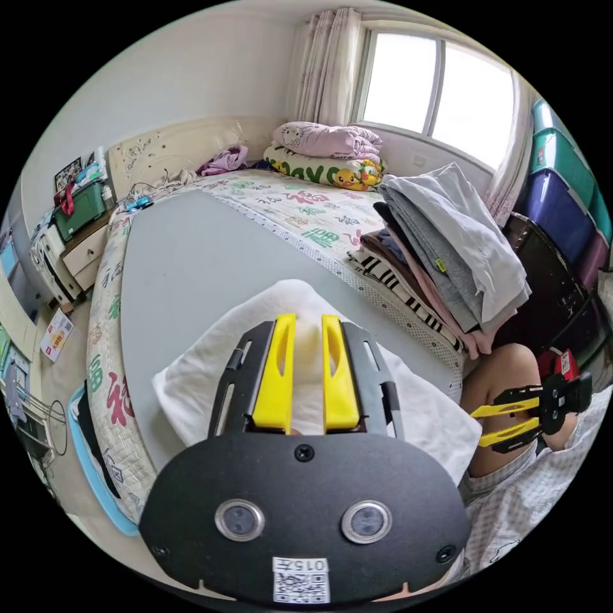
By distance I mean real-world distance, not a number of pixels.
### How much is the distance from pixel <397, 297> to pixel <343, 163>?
Approximately 1033 millimeters.

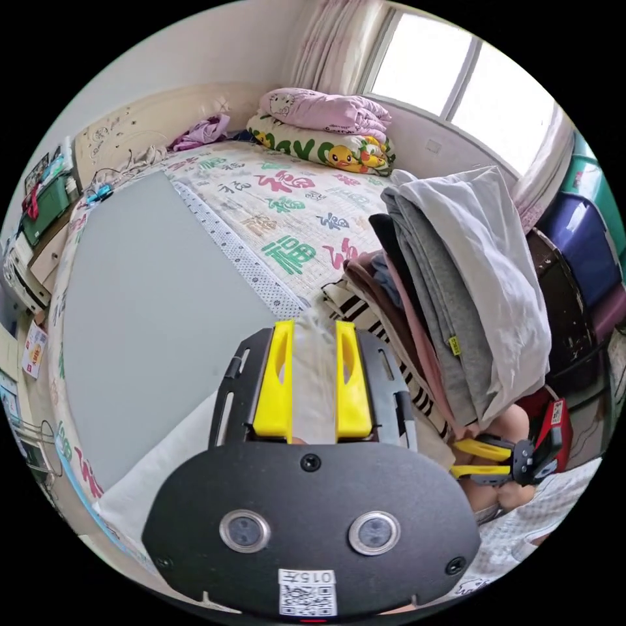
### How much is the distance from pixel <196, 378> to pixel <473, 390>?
Approximately 386 millimeters.

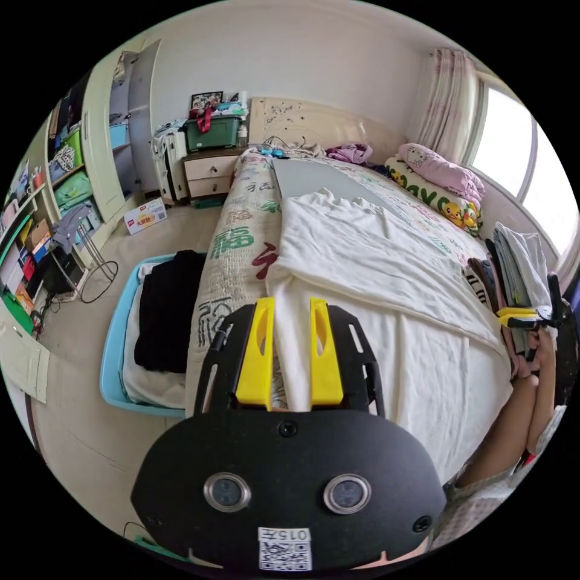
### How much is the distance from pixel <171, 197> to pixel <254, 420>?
Approximately 1978 millimeters.

